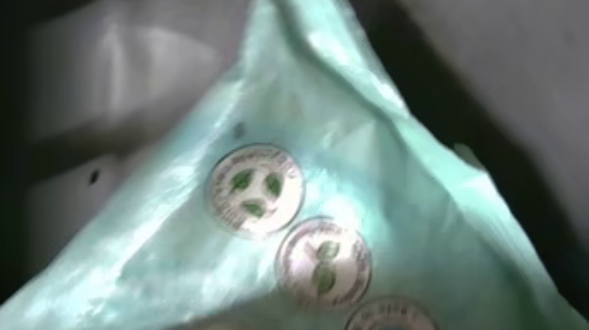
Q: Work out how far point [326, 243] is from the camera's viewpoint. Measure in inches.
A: 3.3 inches.
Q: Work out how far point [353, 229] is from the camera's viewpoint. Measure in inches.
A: 3.3 inches.
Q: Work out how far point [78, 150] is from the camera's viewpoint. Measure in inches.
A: 4.7 inches.
